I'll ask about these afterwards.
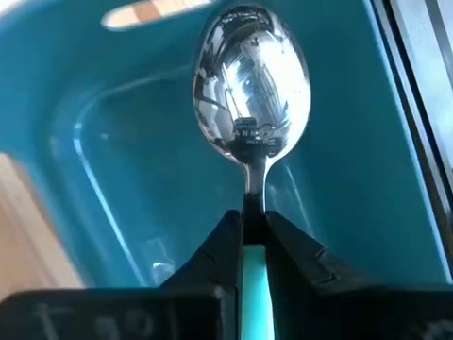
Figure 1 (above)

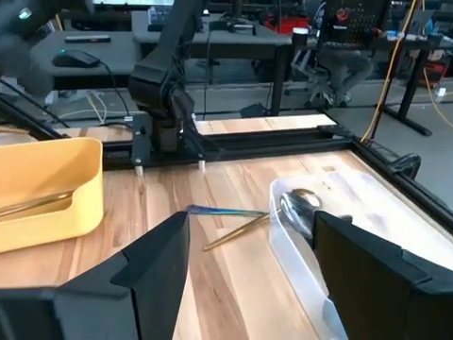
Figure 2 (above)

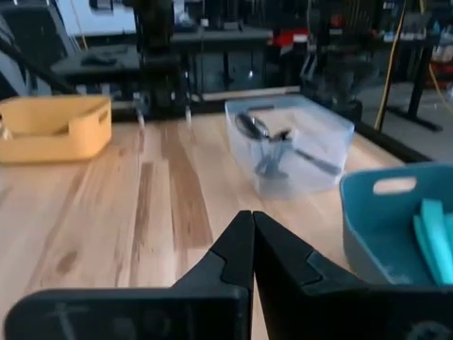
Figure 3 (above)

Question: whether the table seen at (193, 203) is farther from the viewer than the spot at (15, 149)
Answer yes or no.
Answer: No

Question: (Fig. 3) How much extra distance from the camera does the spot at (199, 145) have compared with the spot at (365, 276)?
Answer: ~0.326 m

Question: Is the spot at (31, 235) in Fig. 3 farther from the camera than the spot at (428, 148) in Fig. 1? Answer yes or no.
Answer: Yes

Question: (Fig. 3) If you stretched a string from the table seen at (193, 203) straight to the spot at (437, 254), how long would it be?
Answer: ~0.268 m

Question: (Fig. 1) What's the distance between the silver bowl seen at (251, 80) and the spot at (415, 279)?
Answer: ~0.143 m

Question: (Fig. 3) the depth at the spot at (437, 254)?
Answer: ~0.260 m

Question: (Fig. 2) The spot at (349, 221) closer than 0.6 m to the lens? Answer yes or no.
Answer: Yes

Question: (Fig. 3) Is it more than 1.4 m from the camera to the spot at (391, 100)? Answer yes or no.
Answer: Yes

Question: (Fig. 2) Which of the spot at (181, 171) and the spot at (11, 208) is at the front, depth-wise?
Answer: The spot at (11, 208)

